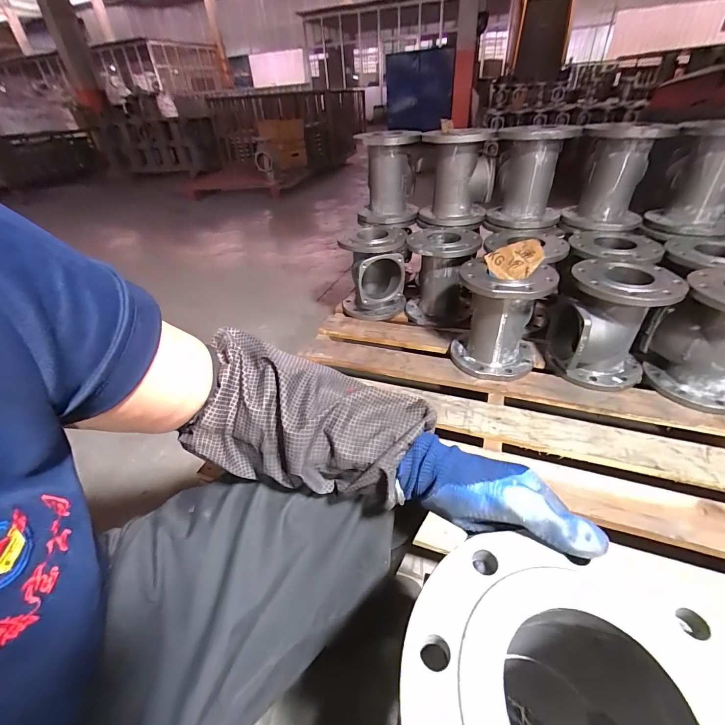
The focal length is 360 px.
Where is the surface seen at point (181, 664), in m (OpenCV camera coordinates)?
(-0.140, 0.235, 0.279)

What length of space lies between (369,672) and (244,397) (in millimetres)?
536

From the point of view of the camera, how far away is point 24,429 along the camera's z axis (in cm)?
17.5

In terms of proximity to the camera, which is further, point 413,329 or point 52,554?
point 413,329

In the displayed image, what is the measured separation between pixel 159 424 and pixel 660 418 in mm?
946

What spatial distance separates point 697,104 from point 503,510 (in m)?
2.400

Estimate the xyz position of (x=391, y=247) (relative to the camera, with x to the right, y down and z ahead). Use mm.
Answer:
(84, -332, 1033)

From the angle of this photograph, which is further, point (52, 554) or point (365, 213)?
point (365, 213)

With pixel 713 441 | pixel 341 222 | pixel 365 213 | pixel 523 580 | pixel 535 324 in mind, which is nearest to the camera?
pixel 523 580

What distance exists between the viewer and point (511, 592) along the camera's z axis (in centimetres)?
24.4

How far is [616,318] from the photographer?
0.781 meters

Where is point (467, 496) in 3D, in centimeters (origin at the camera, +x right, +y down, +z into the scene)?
(8.1, 10.4, 27.8)

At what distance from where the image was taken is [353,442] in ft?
1.015

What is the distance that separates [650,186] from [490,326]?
0.697 m

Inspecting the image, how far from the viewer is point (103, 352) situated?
0.206 metres

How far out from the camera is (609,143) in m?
0.881

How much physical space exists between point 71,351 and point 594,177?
1.208 metres

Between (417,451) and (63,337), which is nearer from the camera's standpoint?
(63,337)

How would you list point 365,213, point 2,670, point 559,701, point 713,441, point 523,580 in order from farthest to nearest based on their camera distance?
1. point 365,213
2. point 713,441
3. point 559,701
4. point 523,580
5. point 2,670

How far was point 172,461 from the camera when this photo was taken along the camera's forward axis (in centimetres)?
93.3

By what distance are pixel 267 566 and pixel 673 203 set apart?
49.50 inches

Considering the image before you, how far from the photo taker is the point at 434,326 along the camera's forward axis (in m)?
1.114

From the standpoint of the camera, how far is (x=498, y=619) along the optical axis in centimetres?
23.3
